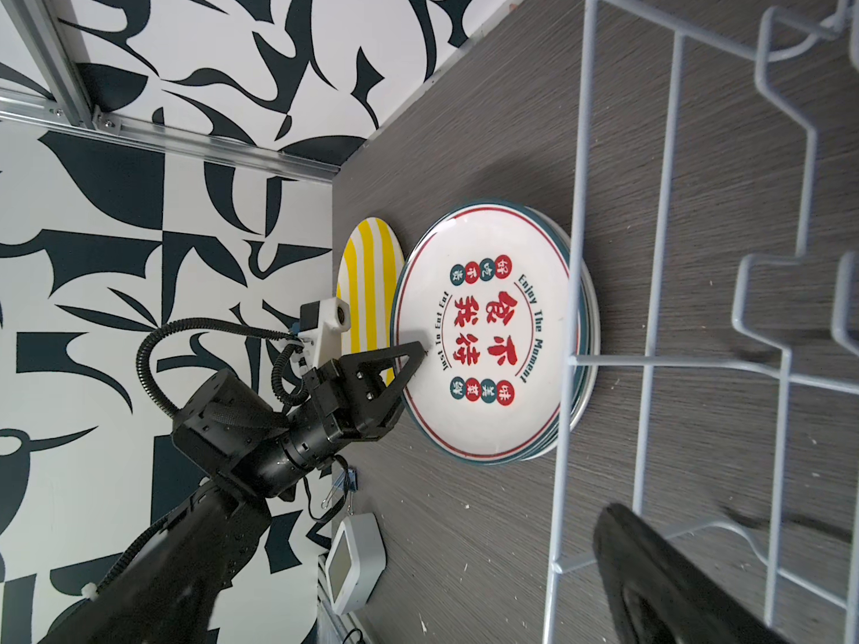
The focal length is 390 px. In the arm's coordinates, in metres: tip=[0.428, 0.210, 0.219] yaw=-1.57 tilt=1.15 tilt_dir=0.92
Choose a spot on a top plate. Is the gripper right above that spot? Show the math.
Top plate: at (483, 334)
Spot straight below the gripper: (782, 440)
Offset right in the image ~ -0.183 m
Offset up in the image ~ 0.053 m
Image right, in the arm's axes = (cos(yaw), sin(yaw)) = (cos(-1.57), sin(-1.57)) = (0.001, -1.000)
Image up, in the arm's axes = (-sin(yaw), cos(yaw)) = (1.000, 0.001)
Move = offset right * image right + offset up * image up = -0.183 * (0.001, -1.000) + 0.053 * (1.000, 0.001) = (0.053, 0.183) m
Target = tip + move = (0.428, 0.210) + (0.053, 0.183) = (0.481, 0.393) m
Length of the move = sqrt(0.053**2 + 0.183**2) = 0.191 m
Lined up (within 0.02 m)? 0.191 >= 0.02, so no
